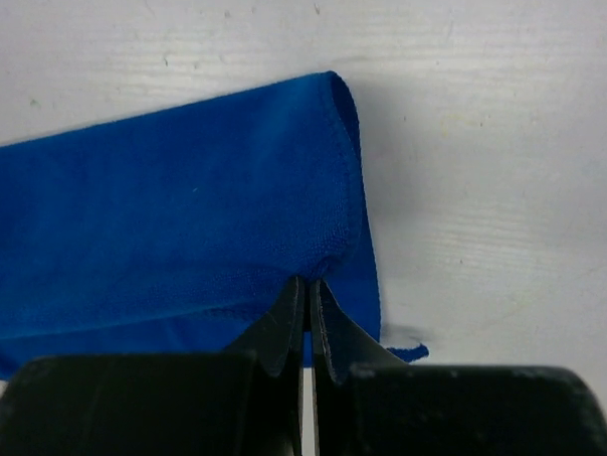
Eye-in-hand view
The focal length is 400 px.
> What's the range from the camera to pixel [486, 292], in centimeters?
It's 20.6 centimeters away.
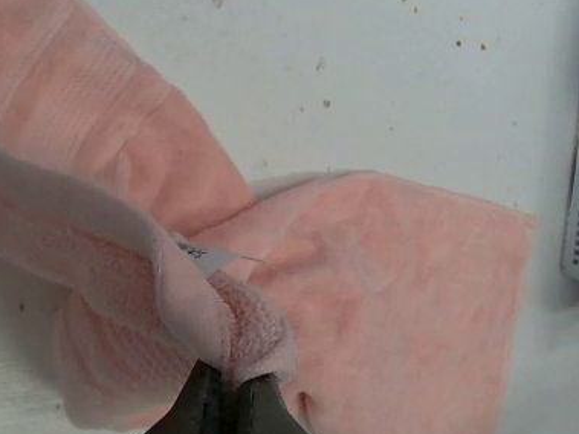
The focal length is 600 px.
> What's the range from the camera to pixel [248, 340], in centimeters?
It's 14.2 centimeters away.
